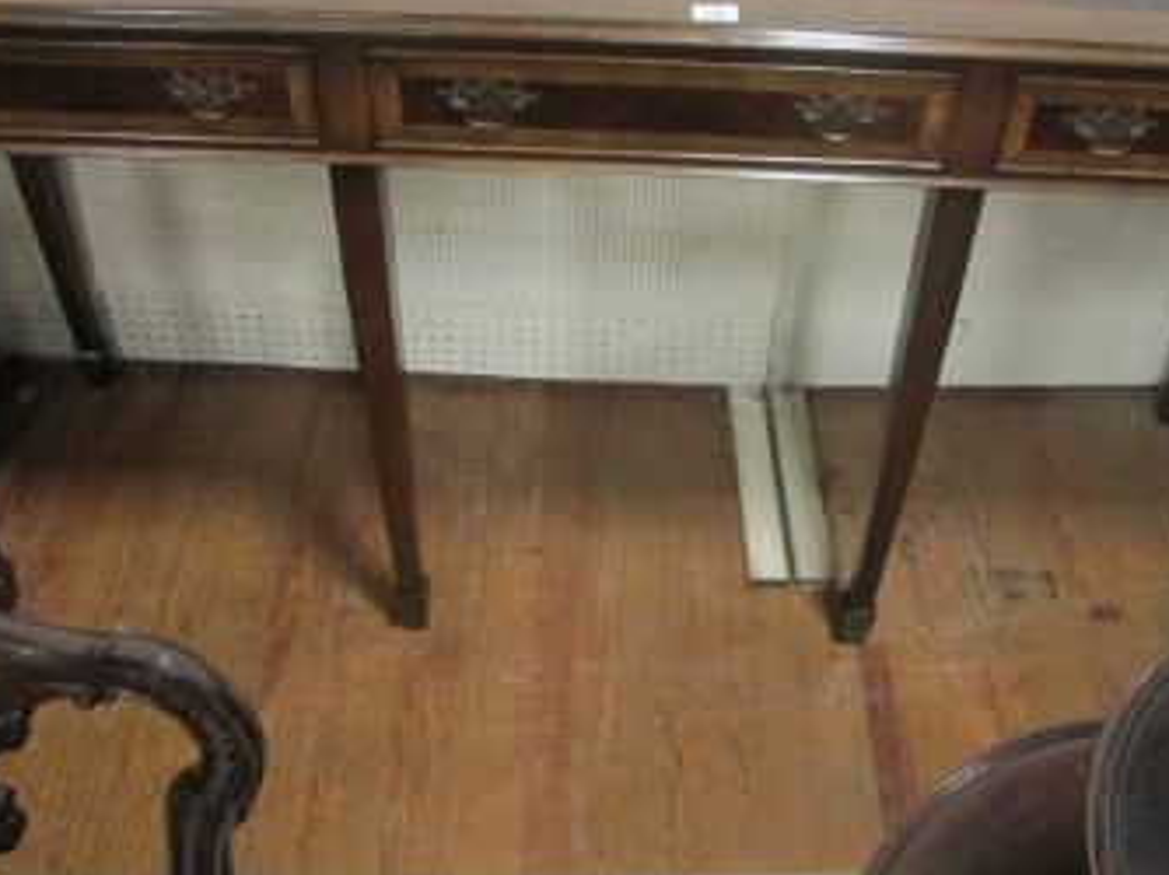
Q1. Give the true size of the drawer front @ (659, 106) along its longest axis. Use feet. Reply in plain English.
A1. Probably 1.8ft.

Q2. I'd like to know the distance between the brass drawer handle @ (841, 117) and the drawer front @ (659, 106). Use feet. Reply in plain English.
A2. Roughly 0.6ft in a straight line.

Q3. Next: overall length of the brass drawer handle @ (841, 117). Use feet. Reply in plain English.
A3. Roughly 0.3ft.

